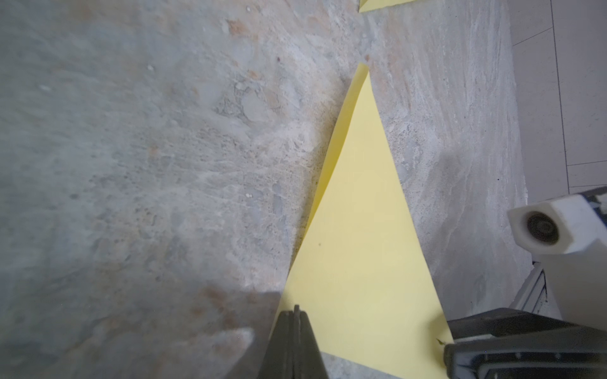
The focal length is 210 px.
(1) How far off is the surface at column 433, row 333 from the surface at column 172, row 56?
Solution: approximately 190 millimeters
(2) What's the distance from my viewpoint to the surface at column 315, row 113?
Solution: approximately 104 millimeters
(3) what is distance of the surface at column 281, row 332 to the camera
Solution: approximately 78 millimeters
(4) Where along the depth axis is the surface at column 172, row 56, counting from the camera?
Solution: approximately 71 millimeters
